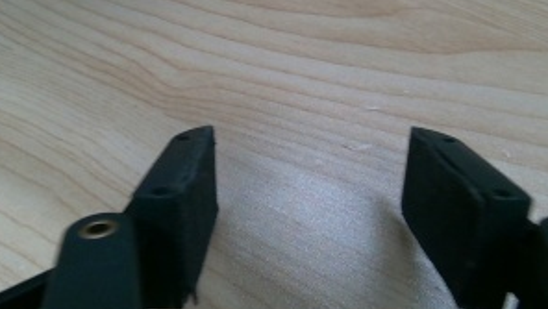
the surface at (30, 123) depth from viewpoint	5 in
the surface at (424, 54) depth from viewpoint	6 in
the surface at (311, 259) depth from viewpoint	4 in
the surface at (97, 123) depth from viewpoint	5 in
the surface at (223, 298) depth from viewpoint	4 in
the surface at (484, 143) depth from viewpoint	5 in
